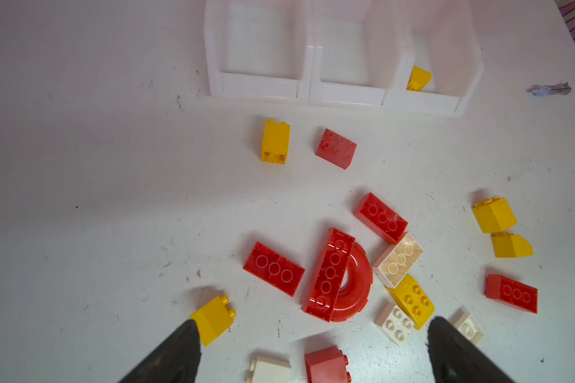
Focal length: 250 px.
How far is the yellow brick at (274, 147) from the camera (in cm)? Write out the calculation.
Actual size ≈ 4.8 cm
Opposite edges: (272, 162), (279, 123)
Size in the image = √((279 − 272)² + (162 − 123)²) = 40 px
Depth = focal length × actual size ÷ size in the image = 250 × 4.8 ÷ 40 = 30.0 cm
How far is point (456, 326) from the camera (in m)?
0.32
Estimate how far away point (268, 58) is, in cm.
35.8
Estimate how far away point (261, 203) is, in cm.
31.1
